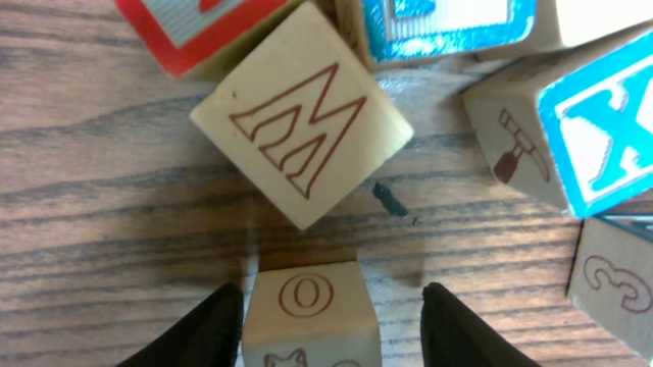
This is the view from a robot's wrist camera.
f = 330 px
Question: How much extra distance from the camera does the surface at <214, 271> have compared with the surface at <586, 64>?
A) 2 cm B) 4 cm
Answer: B

Question: Looking at this photo, is the surface at <273, 186> farther from the camera than the surface at <217, 230>?
A) No B) Yes
Answer: A

Question: Range to the surface at <239, 90>?
A) 6 cm B) 3 cm
Answer: A

